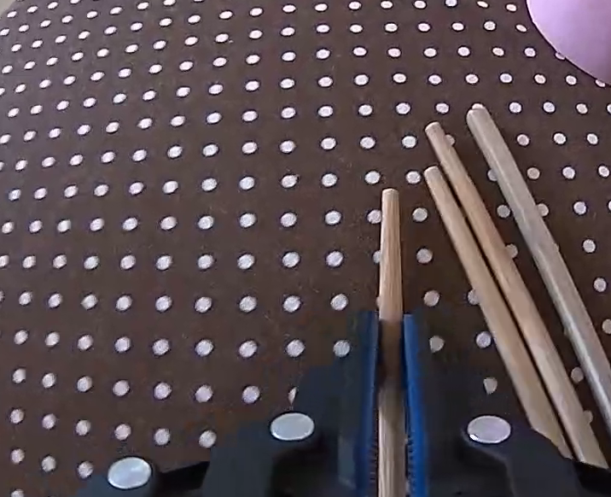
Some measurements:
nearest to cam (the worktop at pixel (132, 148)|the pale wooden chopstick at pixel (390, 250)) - the pale wooden chopstick
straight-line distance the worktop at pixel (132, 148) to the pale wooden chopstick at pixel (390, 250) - 0.08 m
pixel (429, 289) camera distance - 0.13 m
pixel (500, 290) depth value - 0.13 m
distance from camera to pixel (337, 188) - 0.14 m
